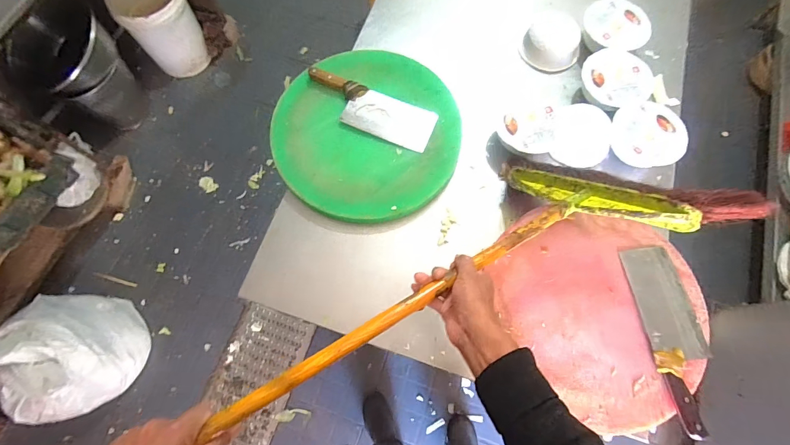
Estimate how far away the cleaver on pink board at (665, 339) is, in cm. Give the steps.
Endpoints: (638, 247), (705, 438)
True size ≈ 36.5 cm
Apparent size = √((705 − 638)² + (438 − 247)²) = 202 px
Focal length ≈ 370 px
Distance from the camera = focal length × true size ÷ apparent size = 370 × 36.5 ÷ 202 = 66.9 cm
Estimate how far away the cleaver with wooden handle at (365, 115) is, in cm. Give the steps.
Endpoints: (307, 71), (437, 123)
True size ≈ 30.8 cm
Apparent size = √((437 − 307)² + (123 − 71)²) = 140 px
Distance from the camera = focal length × true size ÷ apparent size = 370 × 30.8 ÷ 140 = 81.4 cm
